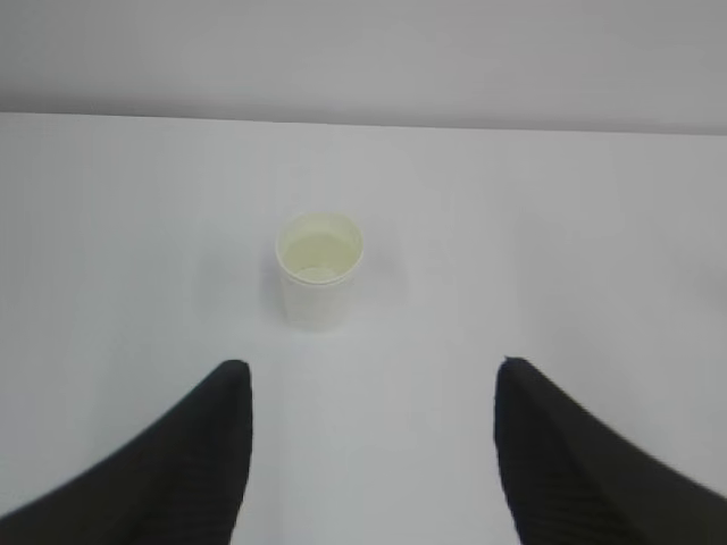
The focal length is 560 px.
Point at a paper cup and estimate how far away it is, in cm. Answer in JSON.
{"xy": [319, 249], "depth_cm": 47.8}
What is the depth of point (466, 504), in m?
0.389
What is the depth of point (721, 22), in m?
0.611
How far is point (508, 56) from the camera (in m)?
0.633
